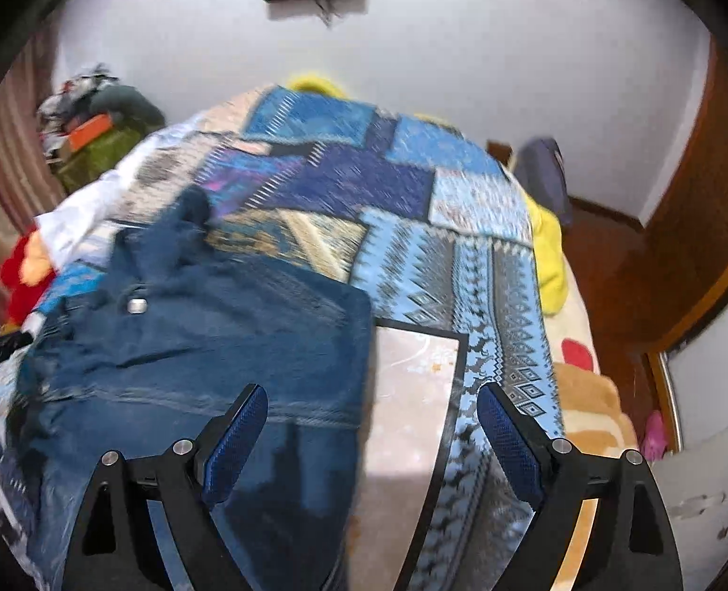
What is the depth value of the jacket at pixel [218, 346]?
20.0 centimeters
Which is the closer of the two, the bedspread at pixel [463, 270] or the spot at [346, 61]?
the bedspread at pixel [463, 270]
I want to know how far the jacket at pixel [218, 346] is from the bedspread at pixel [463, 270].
22.1 centimeters
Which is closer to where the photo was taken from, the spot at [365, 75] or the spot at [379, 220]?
the spot at [379, 220]
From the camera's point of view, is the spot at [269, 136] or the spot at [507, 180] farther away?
the spot at [269, 136]
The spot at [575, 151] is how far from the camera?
110.0 centimeters
